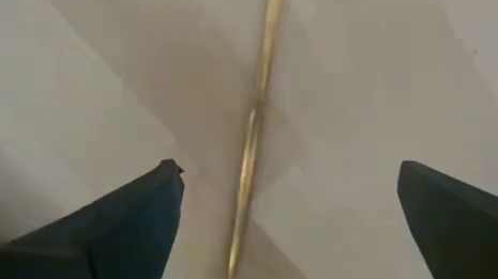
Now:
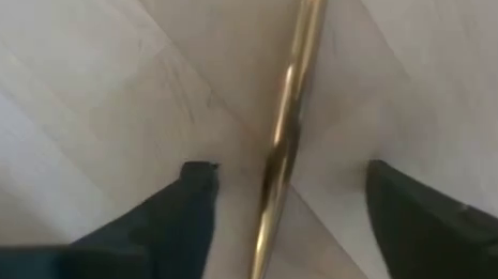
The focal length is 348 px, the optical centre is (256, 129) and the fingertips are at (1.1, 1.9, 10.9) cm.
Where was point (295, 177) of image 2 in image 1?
[254, 212]
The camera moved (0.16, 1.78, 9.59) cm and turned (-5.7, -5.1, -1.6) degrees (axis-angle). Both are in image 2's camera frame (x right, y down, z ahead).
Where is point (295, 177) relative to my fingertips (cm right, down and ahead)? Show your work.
Match in image 1: (254, 212)
Lens distortion: too large to triangulate
Estimated depth ~ 9.4 cm
Right of the camera = (x - centre x) * depth / focal length = (295 - 256) * 9.4 / 348 = 1.1 cm
Down from the camera = (y - centre y) * depth / focal length = (177 - 129) * 9.4 / 348 = 1.3 cm
From the fingertips = (right, down, depth) - fingertips = (1.1, 1.3, 9.4) - (1.1, 1.9, 10.9) = (0.0, -0.6, -1.5) cm
Would the fingertips close on that exact spot? maybe
